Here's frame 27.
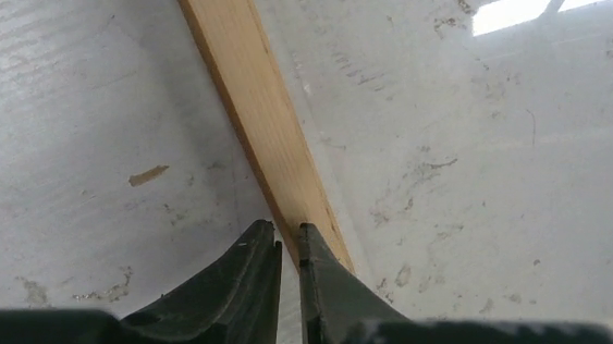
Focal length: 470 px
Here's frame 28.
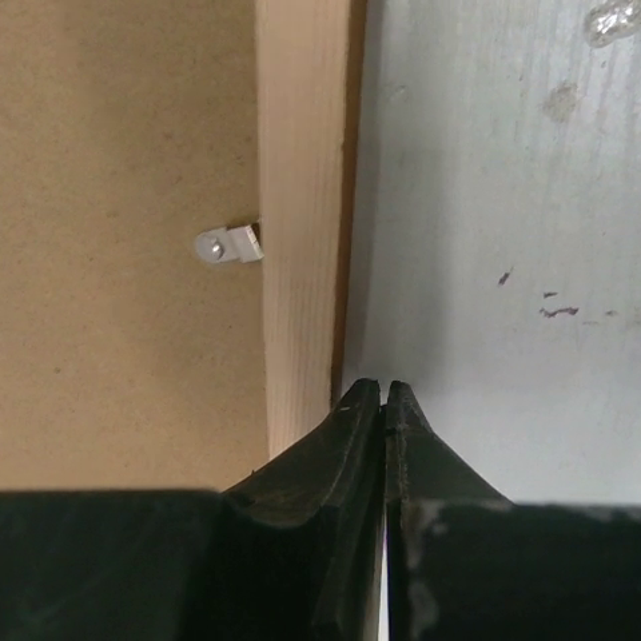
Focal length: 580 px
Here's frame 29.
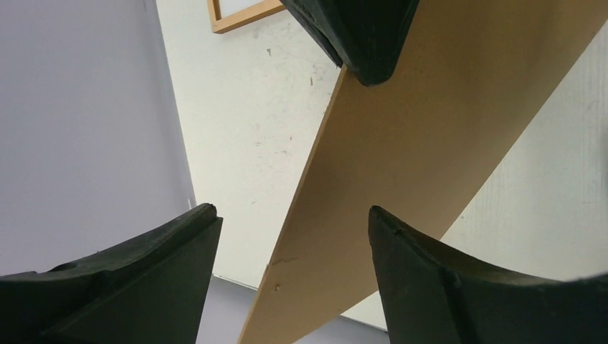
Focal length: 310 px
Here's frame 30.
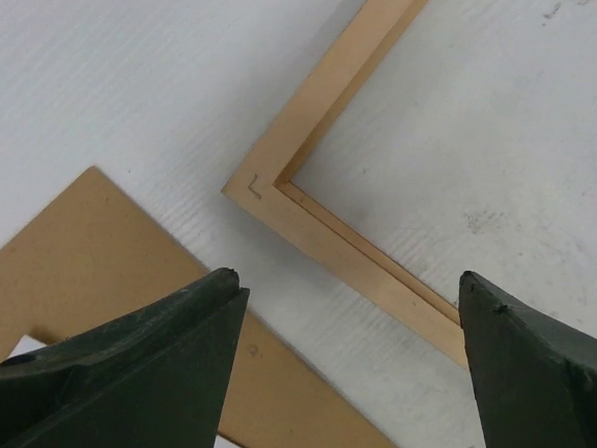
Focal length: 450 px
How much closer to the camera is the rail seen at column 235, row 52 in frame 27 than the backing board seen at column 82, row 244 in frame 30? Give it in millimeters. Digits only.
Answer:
60
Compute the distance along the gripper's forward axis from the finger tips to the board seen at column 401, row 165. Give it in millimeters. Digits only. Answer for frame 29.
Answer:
35
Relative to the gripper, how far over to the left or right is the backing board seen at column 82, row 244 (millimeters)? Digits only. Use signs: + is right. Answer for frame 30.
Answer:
-115
